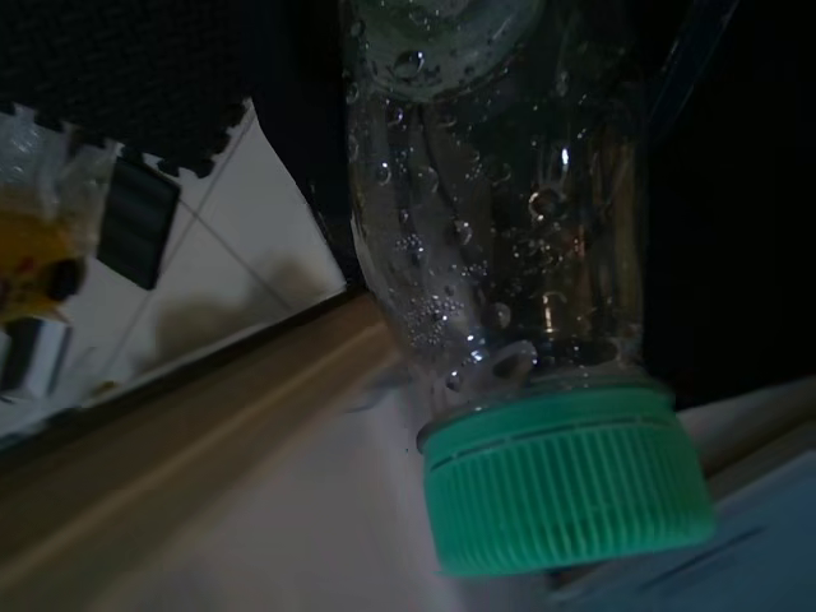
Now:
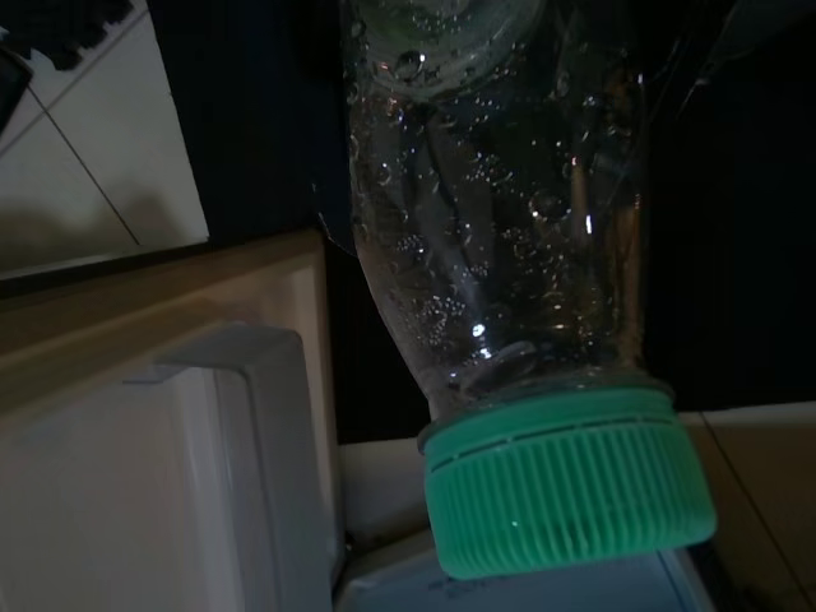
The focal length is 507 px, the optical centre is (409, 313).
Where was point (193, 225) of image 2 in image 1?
[329, 278]
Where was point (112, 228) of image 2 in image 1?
[264, 299]
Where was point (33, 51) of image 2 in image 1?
[180, 169]
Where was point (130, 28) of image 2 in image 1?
[248, 126]
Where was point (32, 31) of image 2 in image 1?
[177, 153]
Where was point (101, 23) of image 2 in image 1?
[225, 129]
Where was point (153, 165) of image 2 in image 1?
[287, 235]
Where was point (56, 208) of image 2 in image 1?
[216, 293]
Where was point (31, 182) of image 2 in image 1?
[194, 277]
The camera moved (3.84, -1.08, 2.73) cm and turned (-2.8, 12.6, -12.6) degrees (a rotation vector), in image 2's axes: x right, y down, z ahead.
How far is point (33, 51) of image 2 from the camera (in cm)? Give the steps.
Same point in image 1: (180, 169)
Lens distortion: small
With the camera's turn undone = (180, 169) rotated by (2.8, -12.6, 12.6) degrees = (71, 54)
Parallax in x = 71 - 33 = 38 px
Pixels from centre = 71 - 409 = -338 px
Depth = (focal length * move right - pixels from centre * move ahead) / parallax = (507 * 3.84 - (-338) * 2.73) / 38 = (1946.88 - (-922.74)) / 38 = 2869.62 / 38 = 75.5 cm
